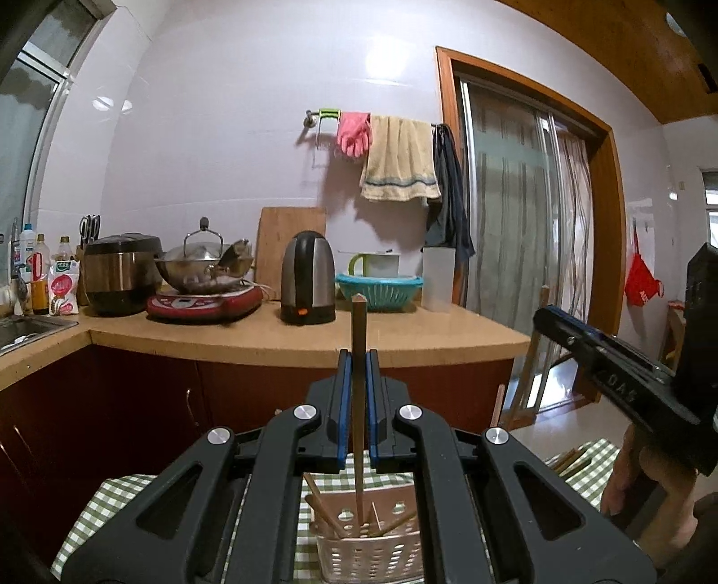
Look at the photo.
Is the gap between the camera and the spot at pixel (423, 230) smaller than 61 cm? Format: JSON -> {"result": false}
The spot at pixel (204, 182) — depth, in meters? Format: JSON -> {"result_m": 0.973}
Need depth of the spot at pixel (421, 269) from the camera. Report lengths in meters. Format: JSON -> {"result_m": 1.122}
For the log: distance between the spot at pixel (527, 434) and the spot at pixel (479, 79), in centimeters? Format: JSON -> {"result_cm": 210.4}
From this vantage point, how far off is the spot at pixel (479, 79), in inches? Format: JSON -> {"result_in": 43.7}
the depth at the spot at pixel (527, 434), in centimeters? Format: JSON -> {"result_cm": 129.0}
